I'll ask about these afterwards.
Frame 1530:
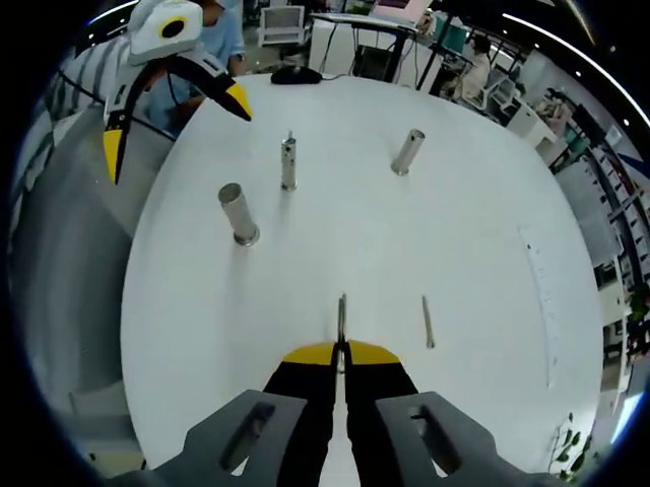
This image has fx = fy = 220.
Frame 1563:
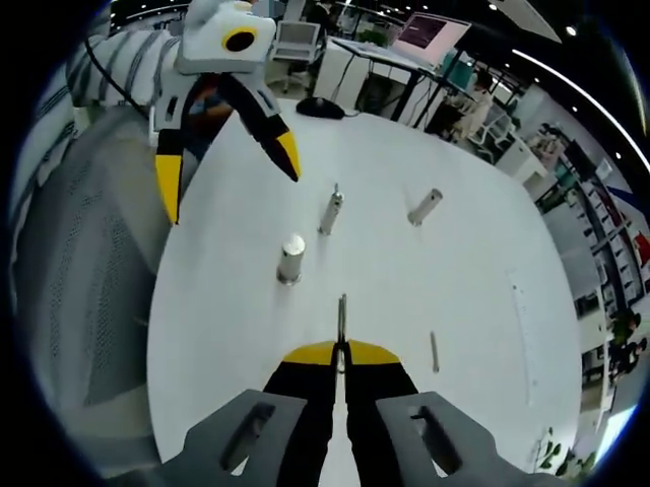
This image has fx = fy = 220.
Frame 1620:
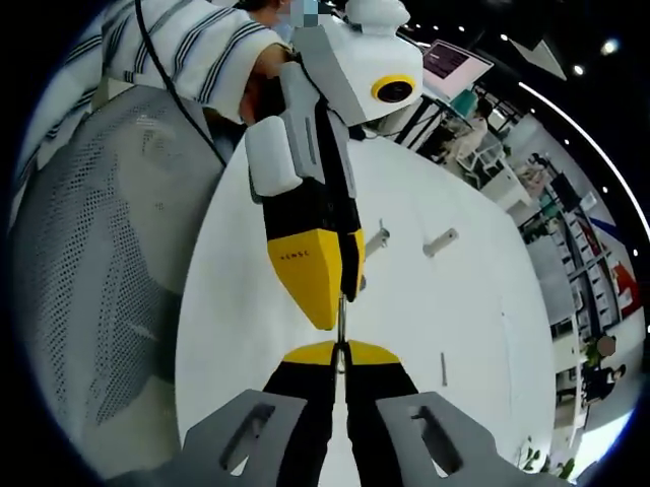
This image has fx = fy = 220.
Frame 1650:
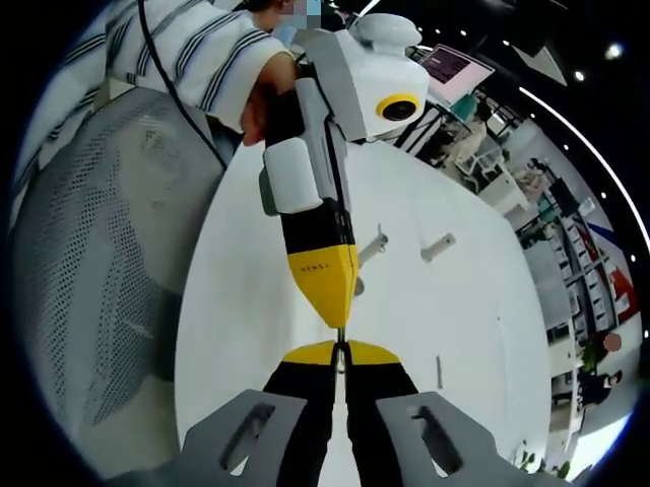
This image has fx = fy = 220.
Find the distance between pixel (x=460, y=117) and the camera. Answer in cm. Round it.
132
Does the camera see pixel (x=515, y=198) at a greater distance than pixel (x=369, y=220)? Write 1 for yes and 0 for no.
1
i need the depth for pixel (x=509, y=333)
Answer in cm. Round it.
38
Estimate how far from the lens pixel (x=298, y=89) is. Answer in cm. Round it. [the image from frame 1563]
223
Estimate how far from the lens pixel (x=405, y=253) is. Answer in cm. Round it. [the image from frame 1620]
32
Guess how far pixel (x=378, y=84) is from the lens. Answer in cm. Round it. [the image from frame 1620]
9
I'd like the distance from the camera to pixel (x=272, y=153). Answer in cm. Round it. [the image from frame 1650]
8
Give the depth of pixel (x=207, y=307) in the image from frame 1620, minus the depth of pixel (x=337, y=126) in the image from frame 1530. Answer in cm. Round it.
-12
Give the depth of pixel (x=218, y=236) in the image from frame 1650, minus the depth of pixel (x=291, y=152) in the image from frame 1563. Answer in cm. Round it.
3
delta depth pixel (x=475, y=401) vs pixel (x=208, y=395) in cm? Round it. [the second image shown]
5
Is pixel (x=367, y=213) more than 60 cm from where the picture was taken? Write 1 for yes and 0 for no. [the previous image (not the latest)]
0
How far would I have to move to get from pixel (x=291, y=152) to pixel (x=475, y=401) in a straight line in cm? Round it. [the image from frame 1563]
39
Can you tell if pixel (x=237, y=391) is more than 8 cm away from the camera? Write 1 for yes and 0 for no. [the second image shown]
1
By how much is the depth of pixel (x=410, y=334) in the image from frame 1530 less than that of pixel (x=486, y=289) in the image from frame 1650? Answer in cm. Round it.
23
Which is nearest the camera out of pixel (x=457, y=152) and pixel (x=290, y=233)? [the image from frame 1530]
pixel (x=290, y=233)
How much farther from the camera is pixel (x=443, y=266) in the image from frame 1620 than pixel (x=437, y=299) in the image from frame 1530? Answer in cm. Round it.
15
